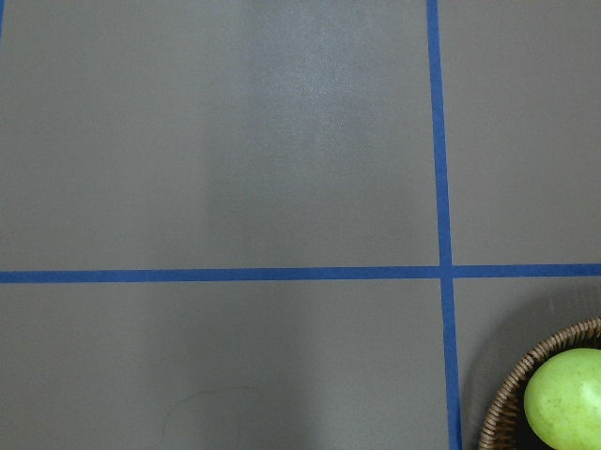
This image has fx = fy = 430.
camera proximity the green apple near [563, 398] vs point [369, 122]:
green apple near [563, 398]
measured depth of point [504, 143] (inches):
15
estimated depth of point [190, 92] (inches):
15
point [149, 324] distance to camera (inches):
14
